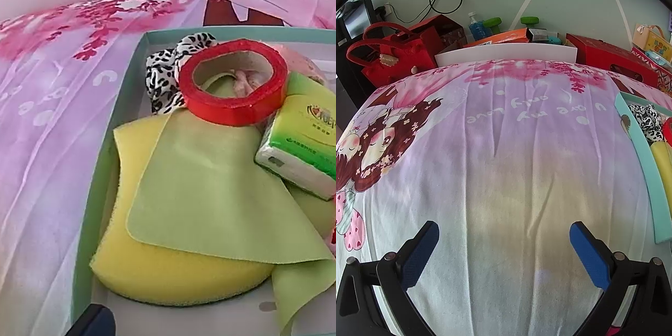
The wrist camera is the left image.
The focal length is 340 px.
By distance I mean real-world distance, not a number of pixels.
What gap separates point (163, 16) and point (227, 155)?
24.2 cm

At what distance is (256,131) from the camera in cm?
16.8

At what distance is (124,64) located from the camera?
0.928 ft

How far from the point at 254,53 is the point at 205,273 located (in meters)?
0.122

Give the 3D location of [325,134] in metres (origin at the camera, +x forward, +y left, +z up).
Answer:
(0.159, -0.080, 0.019)

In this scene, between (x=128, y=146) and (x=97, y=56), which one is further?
(x=97, y=56)

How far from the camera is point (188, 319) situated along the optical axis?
13.9 centimetres

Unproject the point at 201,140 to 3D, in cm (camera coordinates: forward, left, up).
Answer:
(16.5, -1.6, 1.3)

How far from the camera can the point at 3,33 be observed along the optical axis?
384 millimetres

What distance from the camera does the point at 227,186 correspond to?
0.474ft

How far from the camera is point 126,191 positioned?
6.07 inches

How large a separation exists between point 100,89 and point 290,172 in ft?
0.556

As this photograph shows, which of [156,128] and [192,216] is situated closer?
[192,216]

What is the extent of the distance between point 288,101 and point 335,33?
0.415 ft

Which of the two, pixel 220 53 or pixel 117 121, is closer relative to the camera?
pixel 220 53

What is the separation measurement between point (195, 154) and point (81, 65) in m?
0.186

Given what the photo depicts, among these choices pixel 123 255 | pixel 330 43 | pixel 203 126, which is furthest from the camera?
pixel 330 43

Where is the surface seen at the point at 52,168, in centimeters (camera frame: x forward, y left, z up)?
(21.4, 7.7, 0.2)

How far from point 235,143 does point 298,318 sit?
8.8 cm

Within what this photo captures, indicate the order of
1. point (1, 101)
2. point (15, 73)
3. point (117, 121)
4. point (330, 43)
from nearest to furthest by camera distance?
point (117, 121) → point (330, 43) → point (1, 101) → point (15, 73)

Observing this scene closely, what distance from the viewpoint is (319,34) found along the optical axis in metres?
0.241

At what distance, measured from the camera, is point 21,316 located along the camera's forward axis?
0.153m

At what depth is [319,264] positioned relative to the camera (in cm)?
11.7
